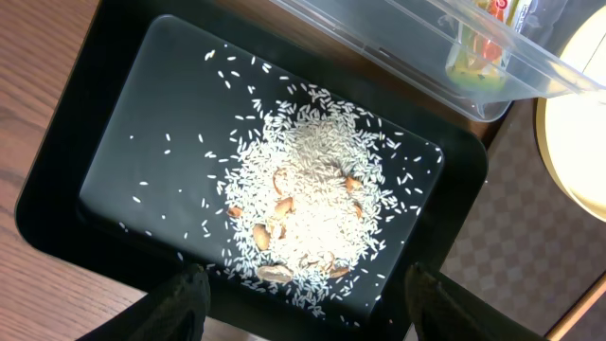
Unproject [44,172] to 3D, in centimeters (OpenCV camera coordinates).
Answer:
(-16.6, 0.1, 19.4)

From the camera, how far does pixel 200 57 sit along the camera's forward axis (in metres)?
0.22

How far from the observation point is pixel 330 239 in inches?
9.55

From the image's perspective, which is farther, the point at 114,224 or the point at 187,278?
the point at 114,224

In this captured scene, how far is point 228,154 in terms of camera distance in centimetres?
23.2

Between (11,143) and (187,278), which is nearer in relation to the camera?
(187,278)

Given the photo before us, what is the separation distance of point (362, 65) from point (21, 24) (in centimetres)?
24.6

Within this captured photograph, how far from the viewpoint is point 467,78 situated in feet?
0.70

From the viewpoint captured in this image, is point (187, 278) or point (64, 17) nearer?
point (187, 278)

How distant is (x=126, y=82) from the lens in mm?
222

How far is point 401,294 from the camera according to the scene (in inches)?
9.61

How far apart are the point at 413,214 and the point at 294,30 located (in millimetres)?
170

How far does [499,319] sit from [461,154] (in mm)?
192

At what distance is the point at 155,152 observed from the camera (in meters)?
0.23

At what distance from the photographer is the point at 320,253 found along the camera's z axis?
0.24 m

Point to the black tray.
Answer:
(124,151)

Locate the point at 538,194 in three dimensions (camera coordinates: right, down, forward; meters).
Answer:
(0.195, 0.020, 0.255)

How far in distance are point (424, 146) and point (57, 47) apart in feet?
0.93
